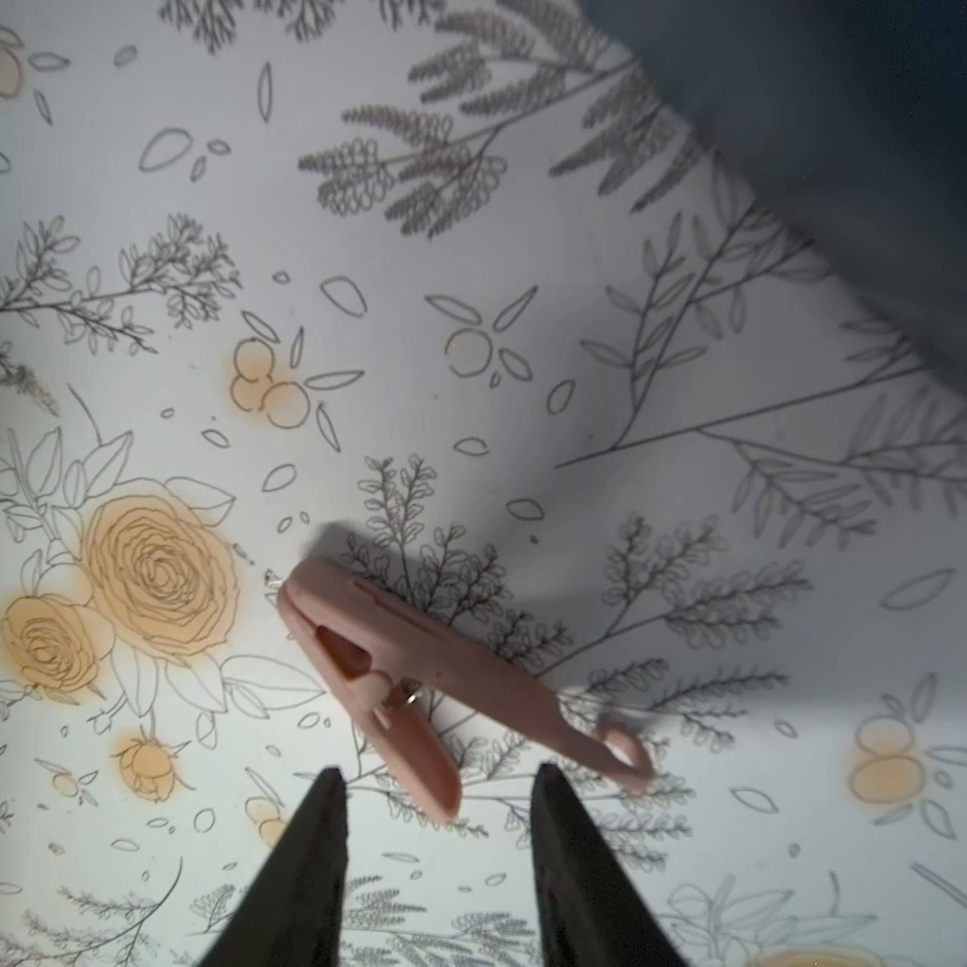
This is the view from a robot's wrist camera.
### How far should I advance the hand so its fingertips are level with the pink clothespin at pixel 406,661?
Approximately 1.6 centimeters.

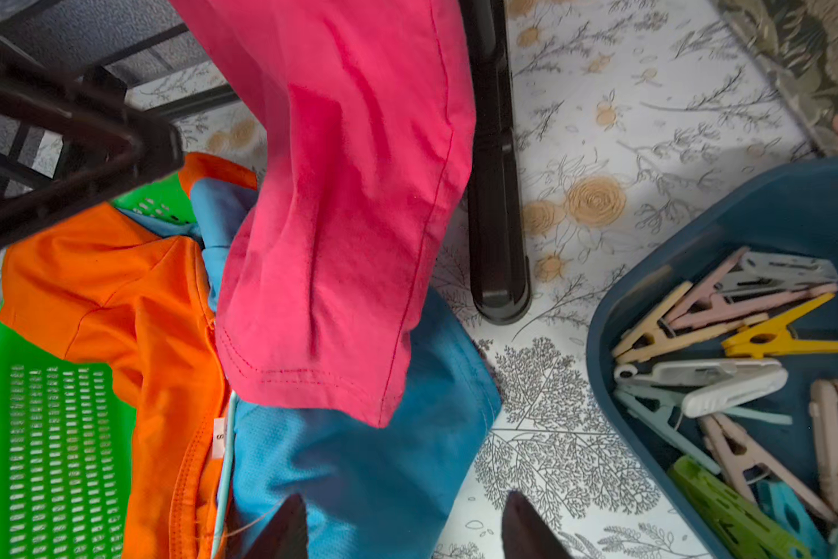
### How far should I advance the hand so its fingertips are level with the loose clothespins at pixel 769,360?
Approximately 11.1 centimeters.

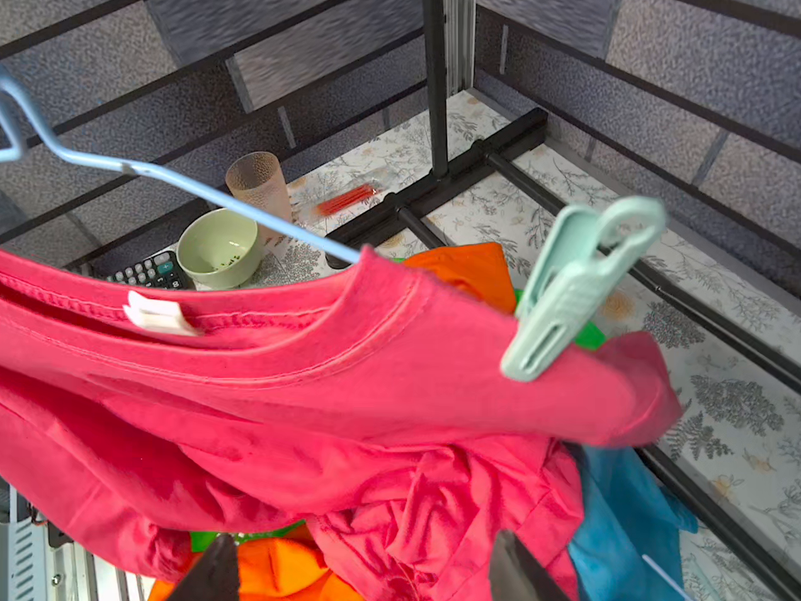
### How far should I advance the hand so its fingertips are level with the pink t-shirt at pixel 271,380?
Approximately 8.9 centimeters.

